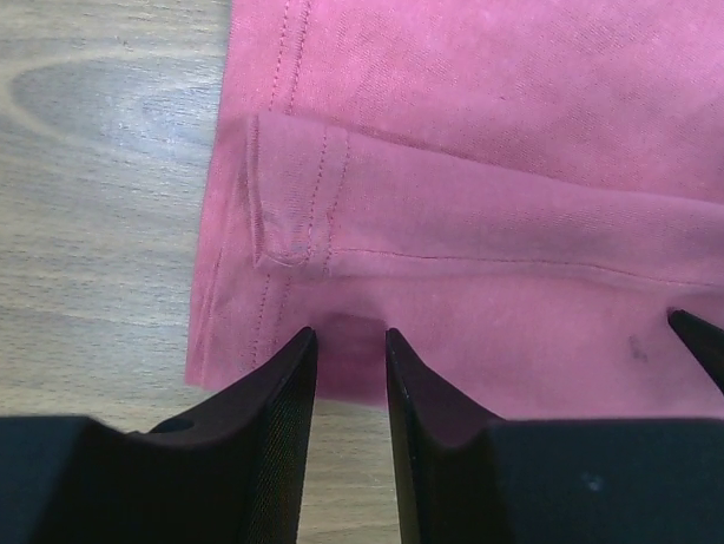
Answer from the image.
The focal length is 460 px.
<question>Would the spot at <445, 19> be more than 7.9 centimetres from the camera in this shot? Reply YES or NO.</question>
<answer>YES</answer>
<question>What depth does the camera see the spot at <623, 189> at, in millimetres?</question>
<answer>Close to 154 millimetres.</answer>
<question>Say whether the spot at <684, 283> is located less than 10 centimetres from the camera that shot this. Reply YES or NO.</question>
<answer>NO</answer>
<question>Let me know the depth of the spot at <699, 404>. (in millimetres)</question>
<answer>Roughly 181 millimetres.</answer>
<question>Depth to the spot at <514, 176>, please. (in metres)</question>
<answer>It's 0.148 metres away.</answer>
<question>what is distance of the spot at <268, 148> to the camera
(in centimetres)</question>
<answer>Around 13.8 centimetres.</answer>
